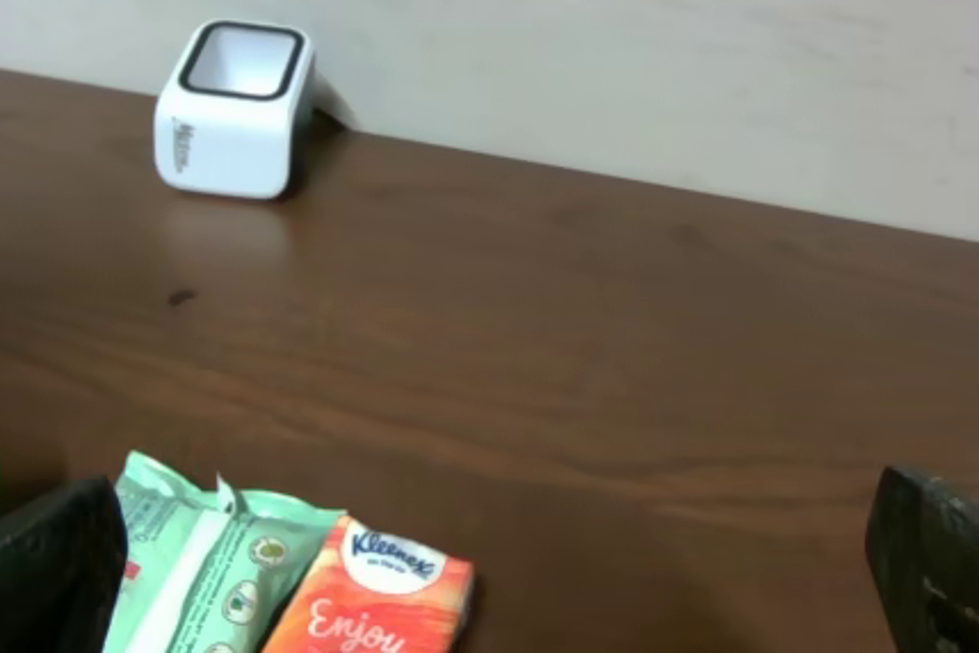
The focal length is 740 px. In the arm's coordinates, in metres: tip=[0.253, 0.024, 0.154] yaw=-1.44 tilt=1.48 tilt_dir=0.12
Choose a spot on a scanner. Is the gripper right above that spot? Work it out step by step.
Scanner: at (233, 106)
Spot straight below the gripper: below the picture
Error right in the picture ≈ -0.152 m
Error up in the picture ≈ 0.391 m
Picture right, in the arm's axes = (cos(yaw), sin(yaw)) = (cos(-1.44), sin(-1.44)) = (0.130, -0.991)
Picture up, in the arm's axes = (-sin(yaw), cos(yaw)) = (0.991, 0.130)
Move = error right × picture right + error up × picture up = -0.152 × (0.130, -0.991) + 0.391 × (0.991, 0.130) = (0.368, 0.201) m
Goal = tip + move = (0.253, 0.024) + (0.368, 0.201) = (0.621, 0.225) m
Distance to move = √(0.368² + 0.201²) = 0.419 m
Lined up (within 0.02 m)? 0.419 ≥ 0.02, so no
